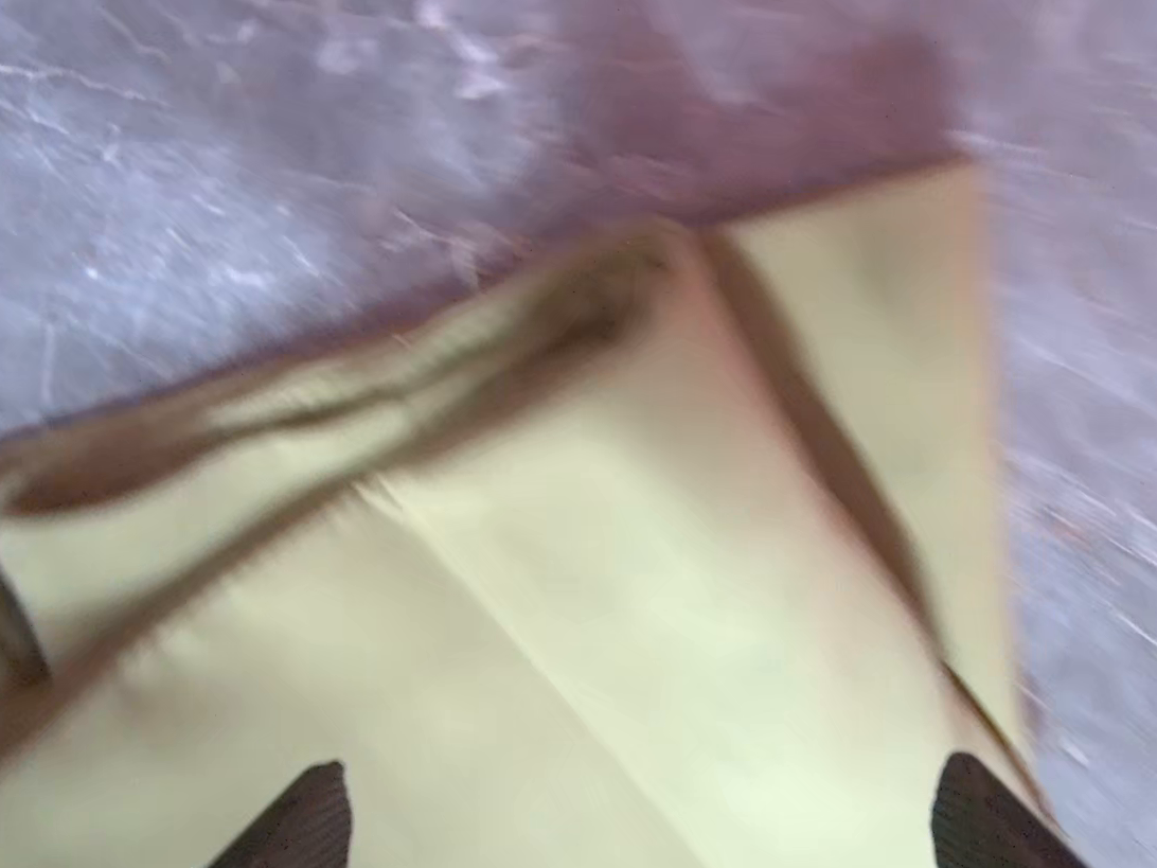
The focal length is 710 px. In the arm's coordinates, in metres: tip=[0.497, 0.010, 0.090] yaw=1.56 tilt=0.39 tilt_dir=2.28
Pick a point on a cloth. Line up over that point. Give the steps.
Cloth: pixel (708, 632)
Going straight down, the gripper lands at: (567, 603)
Offset right in the picture: about 0.026 m
Offset up in the picture: about -0.005 m
Picture right, in the arm's axes = (cos(yaw), sin(yaw)) = (cos(1.56), sin(1.56)) = (0.011, 1.000)
Picture up, in the arm's axes = (-sin(yaw), cos(yaw)) = (-1.000, 0.011)
Move = offset right * picture right + offset up * picture up = 0.026 * (0.011, 1.000) + (-0.005) * (-1.000, 0.011) = (0.005, 0.026) m
Goal = tip + move = (0.497, 0.010) + (0.005, 0.026) = (0.502, 0.036) m
Length of the move = sqrt(0.005^2 + 0.026^2) = 0.026 m
Already lined up (within 0.02 m)? 0.026 >= 0.02, so no
